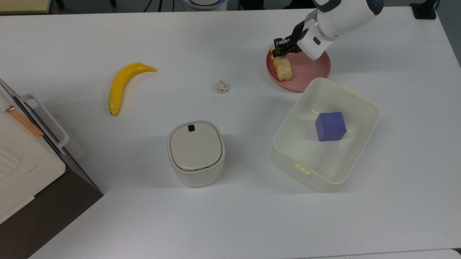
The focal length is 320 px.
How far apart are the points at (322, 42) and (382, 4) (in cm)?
14.8
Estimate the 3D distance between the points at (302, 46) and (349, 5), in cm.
13.5
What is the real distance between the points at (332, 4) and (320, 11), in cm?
5.1
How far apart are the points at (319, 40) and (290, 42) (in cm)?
9.3
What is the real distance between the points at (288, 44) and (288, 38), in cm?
1.7
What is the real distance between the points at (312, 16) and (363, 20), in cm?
12.8
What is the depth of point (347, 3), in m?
0.67
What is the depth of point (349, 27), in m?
0.71
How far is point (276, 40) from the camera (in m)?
0.87
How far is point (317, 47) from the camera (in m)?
0.77
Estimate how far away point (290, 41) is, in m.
0.85
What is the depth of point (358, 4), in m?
0.66
